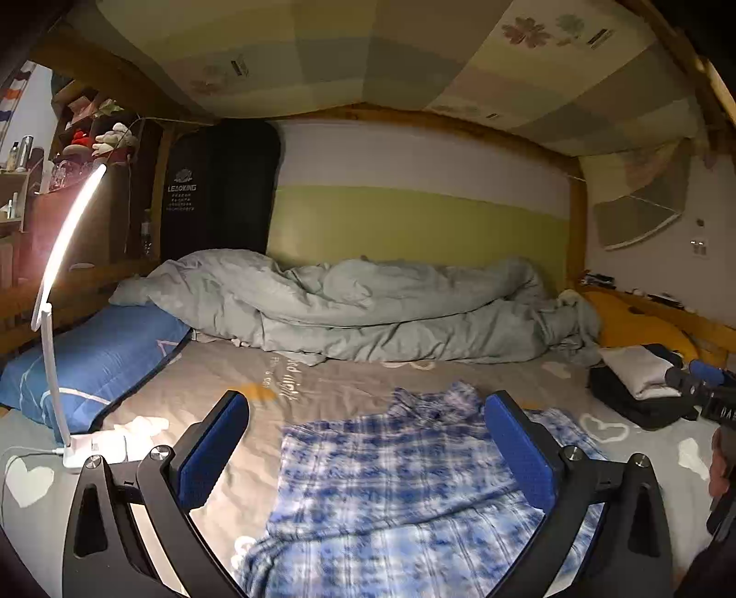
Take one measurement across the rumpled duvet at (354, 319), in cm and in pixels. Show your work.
Actual size ≈ 29.8 cm
Opposite edges: (353, 360), (356, 259)
Size in pixels = √((356 − 353)² + (360 − 259)²) = 101 px
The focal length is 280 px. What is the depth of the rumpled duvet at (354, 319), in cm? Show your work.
Depth = focal length × actual size / size in pixels = 280 × 29.8 / 101 = 82.6 cm
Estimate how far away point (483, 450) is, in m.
0.414
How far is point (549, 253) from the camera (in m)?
1.197
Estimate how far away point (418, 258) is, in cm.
113.5
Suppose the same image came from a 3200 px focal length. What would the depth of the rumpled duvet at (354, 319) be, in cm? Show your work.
Depth = focal length × actual size / size in pixels = 3200 × 29.8 / 101 = 944.2 cm
